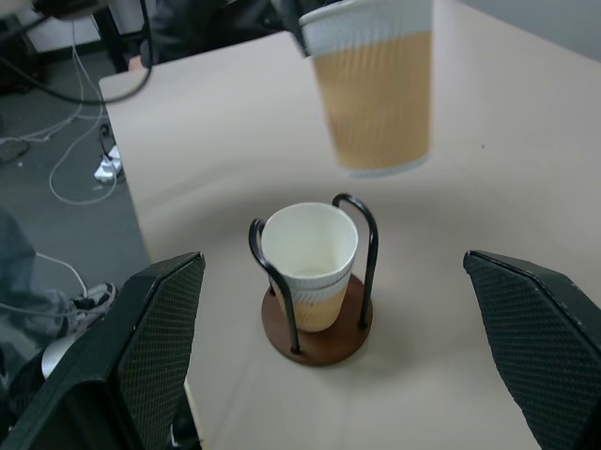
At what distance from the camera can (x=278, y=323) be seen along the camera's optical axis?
339 millimetres

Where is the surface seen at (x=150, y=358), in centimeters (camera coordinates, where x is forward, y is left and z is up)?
(6.7, 2.7, -2.4)

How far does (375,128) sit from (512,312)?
0.154 m

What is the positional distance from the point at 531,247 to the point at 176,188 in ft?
1.356

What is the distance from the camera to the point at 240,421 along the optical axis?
0.968 feet

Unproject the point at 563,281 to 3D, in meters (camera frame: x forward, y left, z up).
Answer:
(0.075, -0.053, -0.011)

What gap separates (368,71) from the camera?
201mm

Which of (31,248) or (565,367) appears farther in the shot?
(31,248)

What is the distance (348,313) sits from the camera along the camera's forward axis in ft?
1.117

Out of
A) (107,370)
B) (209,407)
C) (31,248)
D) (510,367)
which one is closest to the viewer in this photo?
(107,370)

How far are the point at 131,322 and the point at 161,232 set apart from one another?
38.3 cm

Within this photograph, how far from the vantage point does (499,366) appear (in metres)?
0.089

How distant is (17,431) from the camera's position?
53 millimetres

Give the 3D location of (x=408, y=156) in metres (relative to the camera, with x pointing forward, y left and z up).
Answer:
(0.223, -0.066, 0.042)

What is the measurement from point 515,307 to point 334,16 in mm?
171

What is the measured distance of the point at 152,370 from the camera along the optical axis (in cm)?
6.8

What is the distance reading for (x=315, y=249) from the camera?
0.295m

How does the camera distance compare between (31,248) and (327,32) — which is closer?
(327,32)

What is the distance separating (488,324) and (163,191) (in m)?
0.440

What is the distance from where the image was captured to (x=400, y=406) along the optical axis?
29.5 centimetres

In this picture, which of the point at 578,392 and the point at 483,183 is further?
the point at 483,183

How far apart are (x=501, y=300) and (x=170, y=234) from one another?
0.388 m

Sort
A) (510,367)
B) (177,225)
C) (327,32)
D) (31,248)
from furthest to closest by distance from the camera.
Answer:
(31,248) > (177,225) > (327,32) > (510,367)
